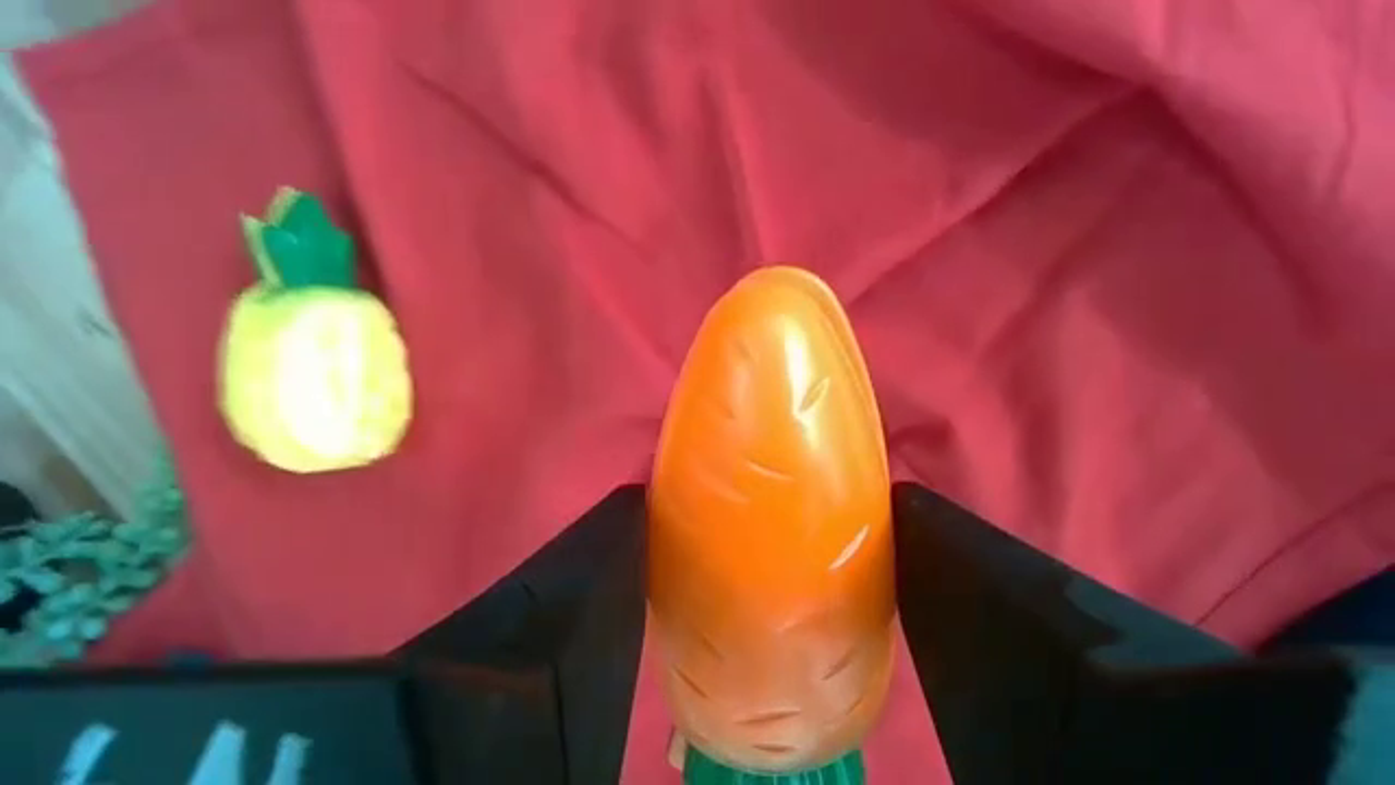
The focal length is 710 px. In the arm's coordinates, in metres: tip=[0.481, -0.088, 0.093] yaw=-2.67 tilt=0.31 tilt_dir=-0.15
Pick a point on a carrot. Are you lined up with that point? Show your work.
Carrot: at (768, 513)
Where the gripper would land: (778, 513)
Offset right in the picture ≈ 0.002 m
Offset up in the picture ≈ 0.007 m
Picture right, in the arm's axes = (cos(yaw), sin(yaw)) = (cos(-2.67), sin(-2.67)) = (-0.891, -0.454)
Picture up, in the arm's axes = (-sin(yaw), cos(yaw)) = (0.454, -0.891)
Move = offset right × picture right + offset up × picture up = 0.002 × (-0.891, -0.454) + 0.007 × (0.454, -0.891) = (0.001, -0.007) m
Target = tip + move = (0.481, -0.088) + (0.001, -0.007) = (0.482, -0.095) m
Distance to move = √(0.001² + (-0.007)²) = 0.007 m
Lined up (within 0.02 m)? 0.007 < 0.02, so yes
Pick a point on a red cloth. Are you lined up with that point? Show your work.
Red cloth: at (1136, 238)
Where the gripper would land: (778, 513)
Offset right in the picture ≈ 0.071 m
Offset up in the picture ≈ 0.043 m
Picture right, in the arm's axes = (cos(yaw), sin(yaw)) = (cos(-2.67), sin(-2.67)) = (-0.891, -0.454)
Picture up, in the arm's axes = (-sin(yaw), cos(yaw)) = (0.454, -0.891)
Move = offset right × picture right + offset up × picture up = 0.071 × (-0.891, -0.454) + 0.043 × (0.454, -0.891) = (-0.044, -0.071) m
Target = tip + move = (0.481, -0.088) + (-0.044, -0.071) = (0.437, -0.159) m
Distance to move = √((-0.044)² + (-0.071)²) = 0.084 m
Lined up (within 0.02 m)? 0.084 ≥ 0.02, so no
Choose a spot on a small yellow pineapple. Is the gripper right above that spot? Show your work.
Small yellow pineapple: at (312, 373)
Where the gripper would land: (778, 513)
Offset right in the picture ≈ -0.130 m
Offset up in the picture ≈ 0.009 m
Picture right, in the arm's axes = (cos(yaw), sin(yaw)) = (cos(-2.67), sin(-2.67)) = (-0.891, -0.454)
Picture up, in the arm's axes = (-sin(yaw), cos(yaw)) = (0.454, -0.891)
Move = offset right × picture right + offset up × picture up = -0.130 × (-0.891, -0.454) + 0.009 × (0.454, -0.891) = (0.120, 0.051) m
Target = tip + move = (0.481, -0.088) + (0.120, 0.051) = (0.601, -0.037) m
Distance to move = √(0.120² + 0.051²) = 0.130 m
Lined up (within 0.02 m)? 0.130 ≥ 0.02, so no
